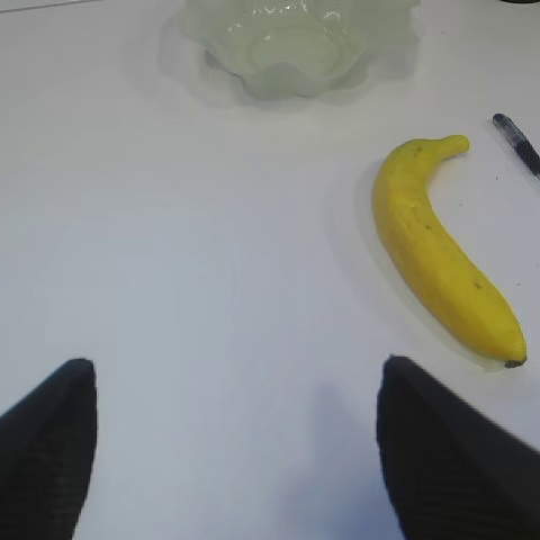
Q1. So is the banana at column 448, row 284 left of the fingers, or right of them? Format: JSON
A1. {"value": "right"}

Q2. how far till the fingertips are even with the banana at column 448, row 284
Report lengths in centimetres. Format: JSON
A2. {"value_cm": 22.0}

